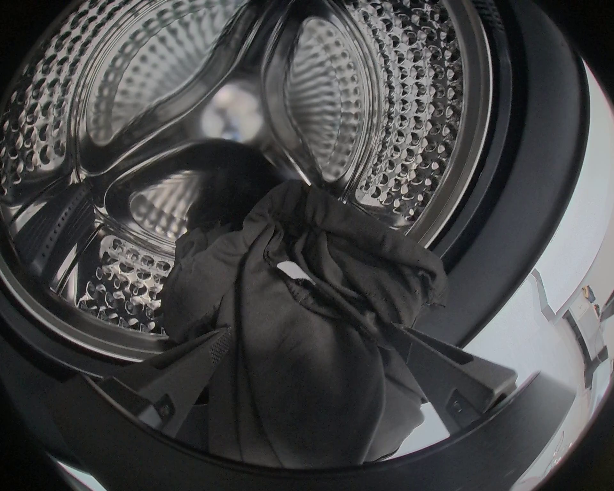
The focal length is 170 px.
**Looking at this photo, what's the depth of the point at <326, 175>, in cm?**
29.5

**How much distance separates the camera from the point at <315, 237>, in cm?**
15.0

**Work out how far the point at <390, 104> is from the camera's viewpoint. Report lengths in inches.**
8.6

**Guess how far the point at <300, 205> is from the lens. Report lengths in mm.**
161

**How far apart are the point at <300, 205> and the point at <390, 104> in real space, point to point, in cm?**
27.0

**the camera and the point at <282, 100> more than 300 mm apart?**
no

